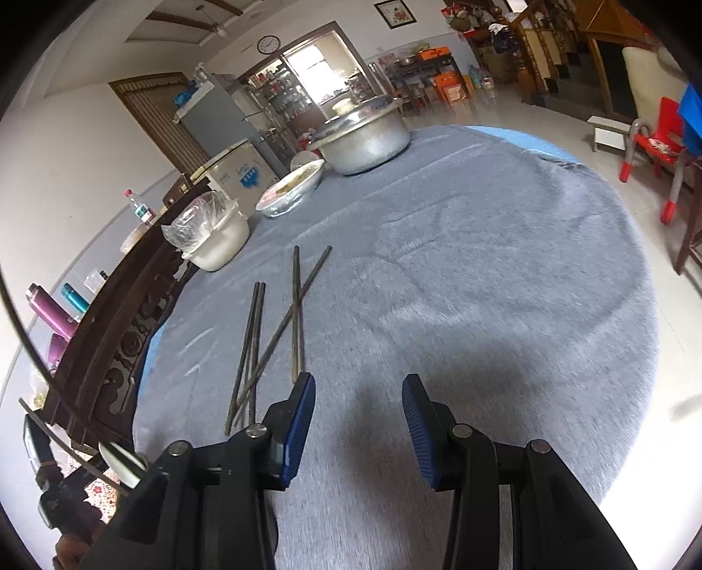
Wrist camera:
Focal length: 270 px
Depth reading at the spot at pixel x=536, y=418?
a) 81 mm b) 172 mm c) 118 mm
c)

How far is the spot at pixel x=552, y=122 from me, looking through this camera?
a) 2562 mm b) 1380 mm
b)

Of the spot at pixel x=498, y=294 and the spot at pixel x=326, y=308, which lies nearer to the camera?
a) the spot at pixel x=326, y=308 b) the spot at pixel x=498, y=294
b)

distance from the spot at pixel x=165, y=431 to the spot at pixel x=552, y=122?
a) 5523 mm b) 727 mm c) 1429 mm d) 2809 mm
d)

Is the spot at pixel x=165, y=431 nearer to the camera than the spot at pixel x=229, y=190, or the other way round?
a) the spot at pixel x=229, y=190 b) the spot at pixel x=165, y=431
b)

